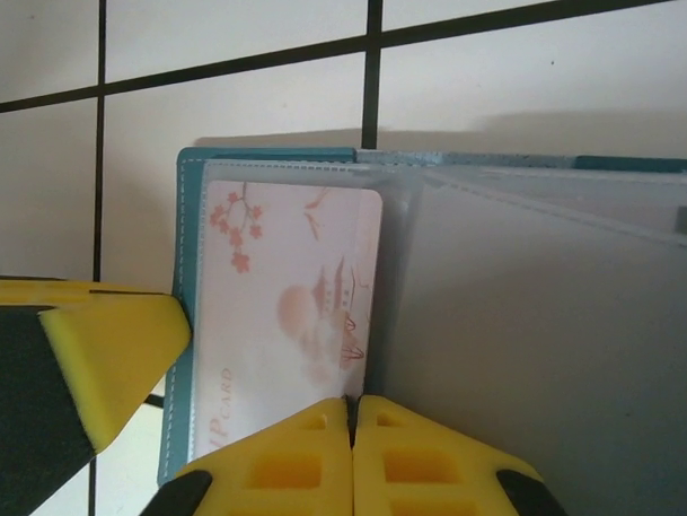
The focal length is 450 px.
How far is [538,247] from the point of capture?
0.267 ft

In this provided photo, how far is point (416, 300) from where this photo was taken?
0.09 meters

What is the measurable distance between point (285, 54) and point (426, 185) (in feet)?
0.18

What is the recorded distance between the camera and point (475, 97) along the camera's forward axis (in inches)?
3.73

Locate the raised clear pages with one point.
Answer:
[547, 322]

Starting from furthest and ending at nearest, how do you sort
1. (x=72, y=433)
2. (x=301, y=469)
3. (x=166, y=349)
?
1. (x=166, y=349)
2. (x=72, y=433)
3. (x=301, y=469)

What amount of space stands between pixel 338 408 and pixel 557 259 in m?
0.05

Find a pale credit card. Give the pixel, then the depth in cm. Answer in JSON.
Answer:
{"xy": [287, 313], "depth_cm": 10.2}

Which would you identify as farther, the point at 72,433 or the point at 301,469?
the point at 72,433

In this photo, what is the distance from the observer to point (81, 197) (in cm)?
15.5

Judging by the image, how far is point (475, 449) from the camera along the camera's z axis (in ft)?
0.22

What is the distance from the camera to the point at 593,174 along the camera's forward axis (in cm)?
7.8

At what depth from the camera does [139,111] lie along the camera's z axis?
5.57 inches

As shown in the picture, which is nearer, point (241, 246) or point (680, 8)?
point (680, 8)

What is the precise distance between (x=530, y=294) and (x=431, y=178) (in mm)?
29

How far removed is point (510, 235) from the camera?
83mm

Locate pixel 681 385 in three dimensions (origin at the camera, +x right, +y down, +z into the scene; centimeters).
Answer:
(5.5, 2.1, 7.2)

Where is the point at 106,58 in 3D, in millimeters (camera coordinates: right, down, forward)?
(-79, -67, 148)

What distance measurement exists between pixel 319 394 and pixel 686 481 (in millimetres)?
67
